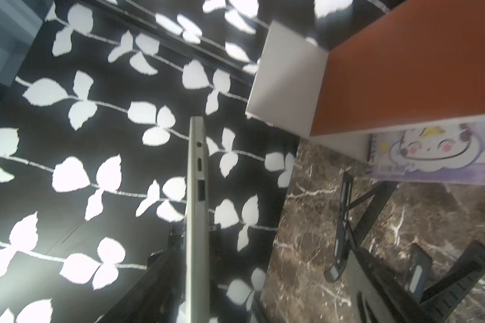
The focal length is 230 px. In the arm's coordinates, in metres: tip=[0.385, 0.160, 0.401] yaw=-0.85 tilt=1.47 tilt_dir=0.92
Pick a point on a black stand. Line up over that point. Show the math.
Black stand: pixel (387, 303)
Where the gripper would land: right of the image
Error right in the image ≈ 0.037 m, ignoring height (the point only appears left of the landing spot because of the viewpoint)
Error up in the image ≈ -0.021 m
Image right, in the arm's axes = (cos(yaw), sin(yaw)) = (cos(-0.85), sin(-0.85)) = (0.660, -0.751)
Image up, in the arm's axes = (-sin(yaw), cos(yaw)) = (0.751, 0.660)
Move = error right × image right + error up × image up = 0.037 × (0.660, -0.751) + (-0.021) × (0.751, 0.660) = (0.009, -0.042) m
New position = tip + move = (0.385, 0.160) + (0.009, -0.042) = (0.394, 0.118) m
Distance to move = √(0.009² + (-0.042)²) = 0.043 m
Lined up to begin with (within 0.02 m)? 0.043 ≥ 0.02, so no
